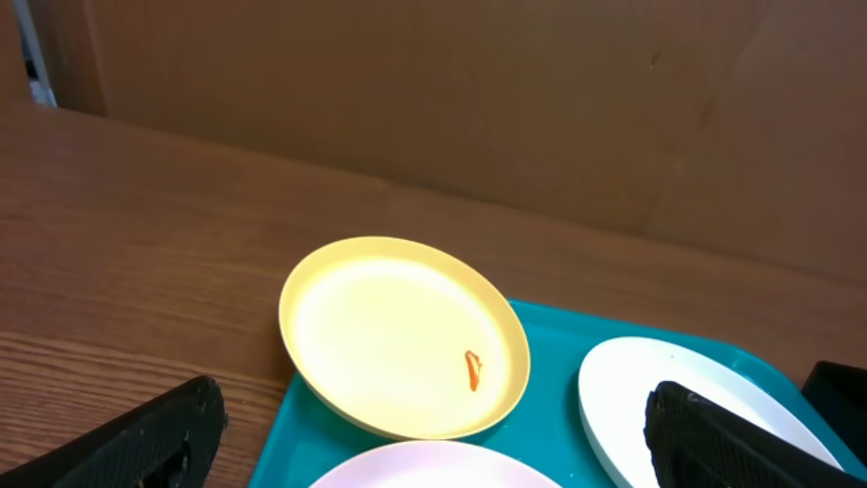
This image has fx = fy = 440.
Comparing the pale yellow-green round shallow plate at (x=396, y=319) and the tray at (x=314, y=439), the object at the smaller distance from the gripper's fingertips is the tray.
Horizontal centring requires the white plate at (x=630, y=363) to move toward the left.
In image terms, the vertical direction the white plate at (x=630, y=363) must move to reach the tray at (x=314, y=439) is down.
